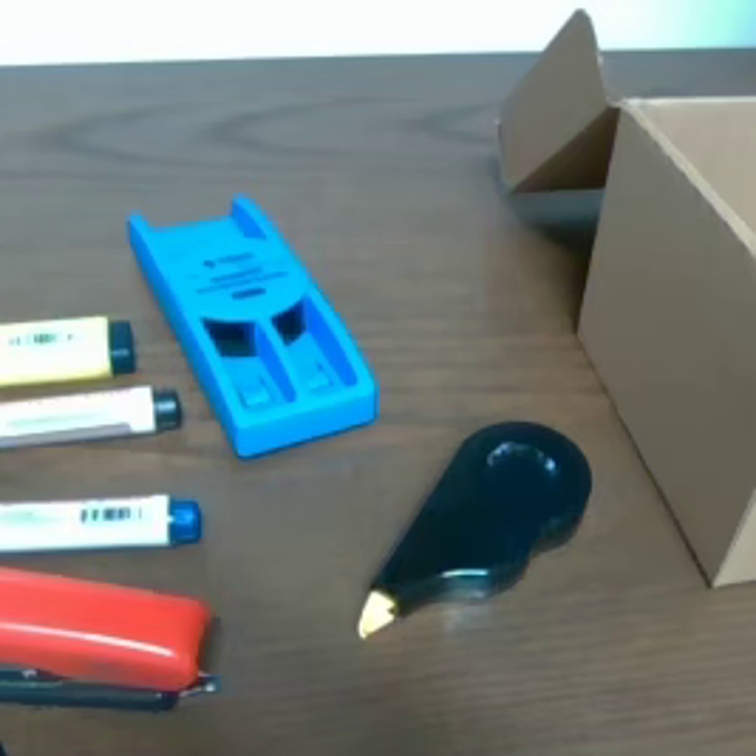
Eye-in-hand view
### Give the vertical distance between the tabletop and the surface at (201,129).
0.000 metres

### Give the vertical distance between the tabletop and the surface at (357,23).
0.016 metres

